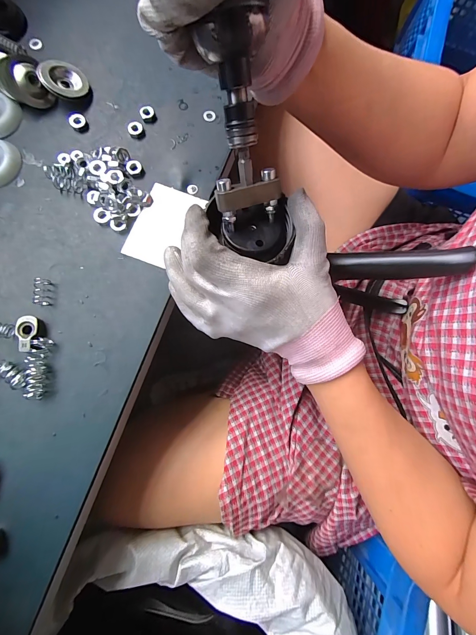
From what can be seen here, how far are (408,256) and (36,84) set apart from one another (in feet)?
1.164

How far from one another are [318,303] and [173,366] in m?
0.634

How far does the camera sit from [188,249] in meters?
0.184

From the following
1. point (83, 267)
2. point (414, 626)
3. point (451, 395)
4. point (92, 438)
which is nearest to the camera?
point (451, 395)

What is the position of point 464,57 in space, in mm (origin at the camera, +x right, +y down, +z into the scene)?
(526, -604, 660)

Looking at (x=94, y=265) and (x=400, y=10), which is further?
(x=400, y=10)

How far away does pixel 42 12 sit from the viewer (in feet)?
0.977

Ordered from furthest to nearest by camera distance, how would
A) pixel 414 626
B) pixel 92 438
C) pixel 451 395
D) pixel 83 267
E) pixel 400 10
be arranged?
pixel 400 10 > pixel 414 626 > pixel 83 267 > pixel 92 438 > pixel 451 395

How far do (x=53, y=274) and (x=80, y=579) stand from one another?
0.912 feet

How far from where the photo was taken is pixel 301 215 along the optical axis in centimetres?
18.9

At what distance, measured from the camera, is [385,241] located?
0.351 metres

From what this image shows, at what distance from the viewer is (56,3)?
1.004 ft

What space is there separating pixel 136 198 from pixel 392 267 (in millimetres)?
220

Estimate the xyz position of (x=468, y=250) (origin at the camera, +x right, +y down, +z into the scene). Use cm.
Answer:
(14.9, -4.3, 18.4)

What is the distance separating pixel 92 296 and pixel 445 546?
1.108ft

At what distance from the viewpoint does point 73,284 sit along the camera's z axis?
246mm

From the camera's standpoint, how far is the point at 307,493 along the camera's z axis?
30.3 centimetres

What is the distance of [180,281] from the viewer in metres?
0.214

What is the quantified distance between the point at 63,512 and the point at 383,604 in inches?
15.13

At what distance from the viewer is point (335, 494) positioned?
308 mm

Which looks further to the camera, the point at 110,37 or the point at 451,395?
the point at 110,37

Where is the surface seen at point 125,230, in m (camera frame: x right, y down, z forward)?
(-0.101, -0.078, 0.255)

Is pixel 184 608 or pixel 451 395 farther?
pixel 184 608
